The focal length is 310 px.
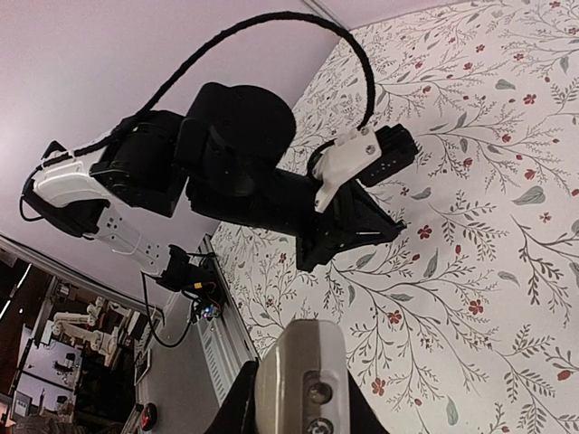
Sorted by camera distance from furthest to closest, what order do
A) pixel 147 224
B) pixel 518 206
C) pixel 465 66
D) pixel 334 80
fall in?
pixel 147 224 > pixel 334 80 > pixel 465 66 > pixel 518 206

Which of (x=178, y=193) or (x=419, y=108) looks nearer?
(x=178, y=193)

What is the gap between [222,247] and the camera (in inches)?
28.82

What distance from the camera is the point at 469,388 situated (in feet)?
0.66

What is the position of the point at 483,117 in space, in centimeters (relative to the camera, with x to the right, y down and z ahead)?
(22.8, -11.7, 30.5)

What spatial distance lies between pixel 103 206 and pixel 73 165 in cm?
17.3

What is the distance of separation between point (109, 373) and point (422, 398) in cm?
413.5

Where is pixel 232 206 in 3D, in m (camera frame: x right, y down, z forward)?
(-0.048, -0.008, 0.249)

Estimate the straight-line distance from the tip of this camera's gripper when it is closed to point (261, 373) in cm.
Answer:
2.3

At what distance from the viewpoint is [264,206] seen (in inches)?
9.96

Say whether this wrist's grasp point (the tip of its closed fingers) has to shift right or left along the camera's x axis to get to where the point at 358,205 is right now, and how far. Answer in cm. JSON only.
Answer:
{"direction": "right", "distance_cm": 6.0}

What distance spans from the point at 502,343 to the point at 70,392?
13.381 feet

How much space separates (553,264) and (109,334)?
5.189 feet

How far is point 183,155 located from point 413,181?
273 millimetres

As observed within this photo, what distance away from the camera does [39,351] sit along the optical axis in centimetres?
278.8

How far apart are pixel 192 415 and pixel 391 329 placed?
17.80 inches

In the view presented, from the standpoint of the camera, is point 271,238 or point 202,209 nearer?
point 202,209

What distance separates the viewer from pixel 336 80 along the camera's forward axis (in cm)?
66.3

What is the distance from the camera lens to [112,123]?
66.3 centimetres

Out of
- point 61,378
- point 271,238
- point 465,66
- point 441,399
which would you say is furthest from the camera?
point 61,378

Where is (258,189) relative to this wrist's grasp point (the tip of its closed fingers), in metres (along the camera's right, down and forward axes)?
(-0.024, -0.071, 0.121)

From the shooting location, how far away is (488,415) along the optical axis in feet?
0.57

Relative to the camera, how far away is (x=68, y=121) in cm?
61.2

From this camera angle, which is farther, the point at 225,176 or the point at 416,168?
the point at 416,168

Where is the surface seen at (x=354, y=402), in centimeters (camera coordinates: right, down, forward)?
(1.5, 4.6, 6.5)

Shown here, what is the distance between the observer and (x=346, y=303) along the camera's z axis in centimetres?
35.7

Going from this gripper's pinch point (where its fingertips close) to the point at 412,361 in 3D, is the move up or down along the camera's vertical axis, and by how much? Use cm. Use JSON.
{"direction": "down", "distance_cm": 8.4}
